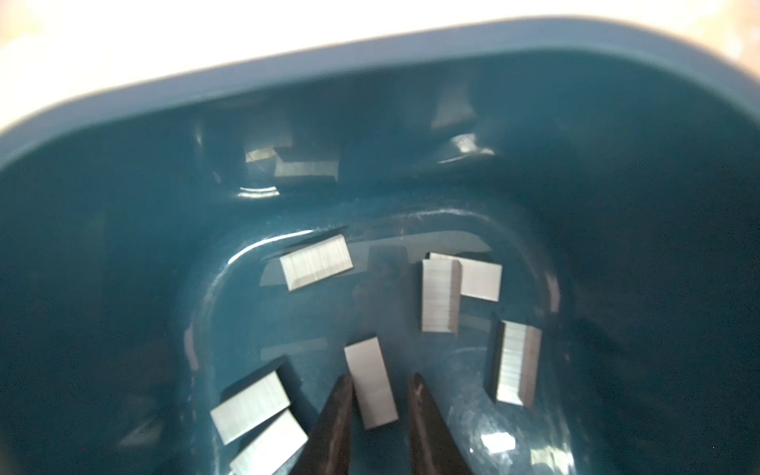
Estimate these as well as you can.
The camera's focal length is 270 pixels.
**From the gripper's fingertips, what is the position of the staples, in centimeters? Axes: x right, y down, z forward.**
(-2.2, -4.0, 0.7)

